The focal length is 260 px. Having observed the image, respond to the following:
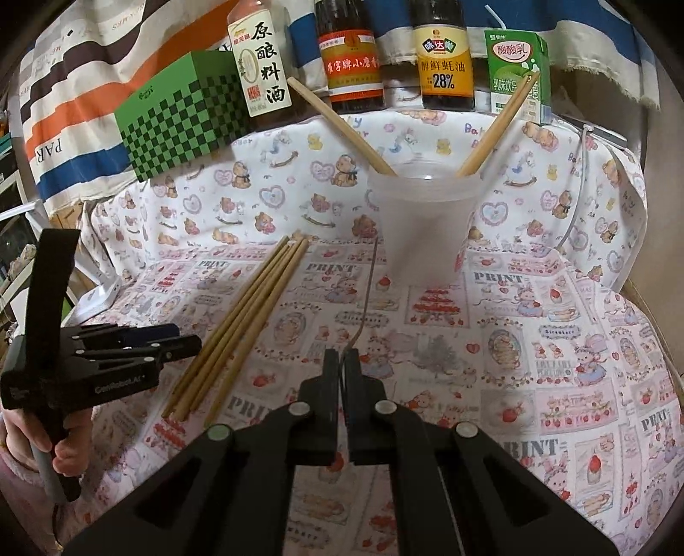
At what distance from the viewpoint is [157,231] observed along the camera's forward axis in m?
0.367

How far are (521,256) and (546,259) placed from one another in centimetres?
3.2

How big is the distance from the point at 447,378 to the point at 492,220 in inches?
7.85

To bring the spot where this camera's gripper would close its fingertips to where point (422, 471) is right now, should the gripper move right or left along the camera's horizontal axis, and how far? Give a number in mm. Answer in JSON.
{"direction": "right", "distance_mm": 19}

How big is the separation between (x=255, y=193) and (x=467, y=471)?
1.088 ft

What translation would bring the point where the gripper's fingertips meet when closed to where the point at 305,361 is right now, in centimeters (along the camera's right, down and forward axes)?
(-2.8, 1.8, 6.0)

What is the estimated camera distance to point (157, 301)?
0.286 m

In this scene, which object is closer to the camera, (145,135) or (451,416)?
(451,416)

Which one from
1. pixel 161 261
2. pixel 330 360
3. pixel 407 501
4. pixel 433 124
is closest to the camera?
pixel 407 501

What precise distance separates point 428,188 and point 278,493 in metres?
0.181

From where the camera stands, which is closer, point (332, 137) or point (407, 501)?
point (407, 501)

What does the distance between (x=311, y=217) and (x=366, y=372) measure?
206mm

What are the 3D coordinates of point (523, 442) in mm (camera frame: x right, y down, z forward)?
(111, 93, 109)

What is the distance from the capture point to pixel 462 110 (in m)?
0.200

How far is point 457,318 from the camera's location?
0.197 m

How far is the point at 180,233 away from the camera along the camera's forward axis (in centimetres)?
36.6

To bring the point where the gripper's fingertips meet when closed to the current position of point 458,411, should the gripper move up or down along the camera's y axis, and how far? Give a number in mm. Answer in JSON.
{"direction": "down", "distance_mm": 40}

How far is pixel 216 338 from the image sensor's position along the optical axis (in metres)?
0.215

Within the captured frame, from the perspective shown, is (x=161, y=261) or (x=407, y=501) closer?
(x=407, y=501)

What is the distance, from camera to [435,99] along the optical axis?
202mm

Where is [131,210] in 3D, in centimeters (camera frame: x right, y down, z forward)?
(-38.5, -14.4, 35.1)

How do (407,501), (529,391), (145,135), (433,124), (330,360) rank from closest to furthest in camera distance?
(407,501), (330,360), (529,391), (433,124), (145,135)

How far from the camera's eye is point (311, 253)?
304 mm

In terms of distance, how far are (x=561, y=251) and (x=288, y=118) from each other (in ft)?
1.235

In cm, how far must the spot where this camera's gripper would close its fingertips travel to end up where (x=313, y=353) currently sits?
6.9

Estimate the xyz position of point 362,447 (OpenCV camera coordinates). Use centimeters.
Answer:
(0.6, 4.6, 6.5)

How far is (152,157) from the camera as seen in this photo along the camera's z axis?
0.252m
